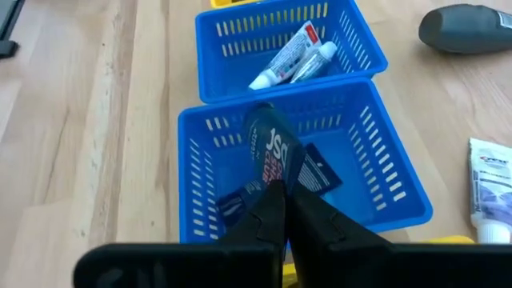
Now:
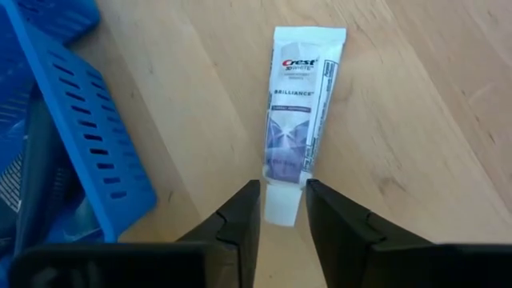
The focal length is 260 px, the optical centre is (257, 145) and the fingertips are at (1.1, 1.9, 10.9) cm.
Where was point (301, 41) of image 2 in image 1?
[492, 149]
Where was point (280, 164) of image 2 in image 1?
[501, 212]
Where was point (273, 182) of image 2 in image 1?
[491, 222]
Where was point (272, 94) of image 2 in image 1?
[478, 172]
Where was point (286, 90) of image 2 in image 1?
[488, 172]
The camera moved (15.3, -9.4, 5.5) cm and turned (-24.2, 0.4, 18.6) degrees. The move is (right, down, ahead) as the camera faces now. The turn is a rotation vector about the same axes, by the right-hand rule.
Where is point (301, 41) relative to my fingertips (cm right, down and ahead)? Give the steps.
Match in image 1: (492, 149)
Lens distortion: small
Corrected for the turn = (492, 149) rotated by (24.2, -0.4, -18.6) degrees = (494, -56)
Shift in x = 494 - 301 = 193 px
Pixels from centre = 494 - 257 = 237 px
Depth = (focal length × move right - pixels from centre × move ahead) / shift = (260 × 15.3 - 237 × 5.5) / 193 = (3978 - 1303.5) / 193 = 2674.5 / 193 = 13.9 cm
Right of the camera = (x - centre x) × depth / focal length = (301 - 257) × 13.9 / 260 = 2.4 cm
Down from the camera = (y - centre y) × depth / focal length = (41 - 145) × 13.9 / 260 = -5.6 cm
From the fingertips = (right, down, depth) - fingertips = (2.4, -5.6, 13.9) - (1.1, 1.9, 10.9) = (1.3, -7.5, 3.0) cm
Between the fingers? no
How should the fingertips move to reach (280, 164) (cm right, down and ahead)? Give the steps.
Match in image 1: (501, 212)
Lens distortion: small
Corrected for the turn = (501, 212) rotated by (24.2, -0.4, -18.6) degrees = (500, 17)
Shift in x = 500 - 280 = 220 px
Pixels from centre = 500 - 257 = 243 px
Depth = (focal length × move right - pixels from centre × move ahead) / shift = (260 × 15.3 - 243 × 5.5) / 220 = (3978 - 1336.5) / 220 = 2641.5 / 220 = 12.0 cm
Right of the camera = (x - centre x) × depth / focal length = (280 - 257) × 12.0 / 260 = 1.1 cm
Down from the camera = (y - centre y) × depth / focal length = (164 - 145) × 12.0 / 260 = 0.9 cm
From the fingertips = (right, down, depth) - fingertips = (1.1, 0.9, 12.0) - (1.1, 1.9, 10.9) = (0.0, -1.0, 1.1) cm
Between the fingers? maybe
